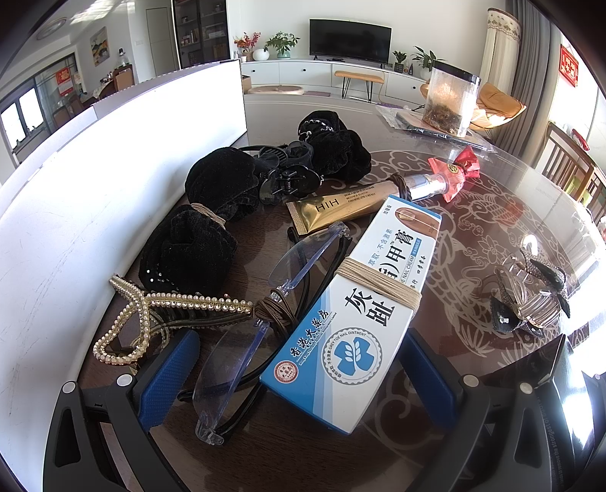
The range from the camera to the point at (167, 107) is 5.0 in.
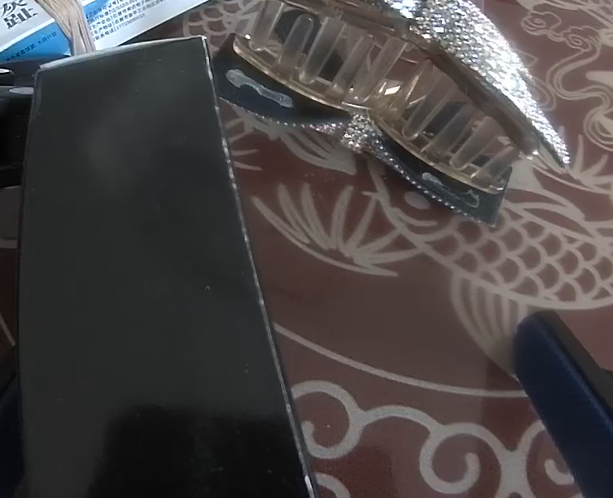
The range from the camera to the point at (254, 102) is 5.1 in.
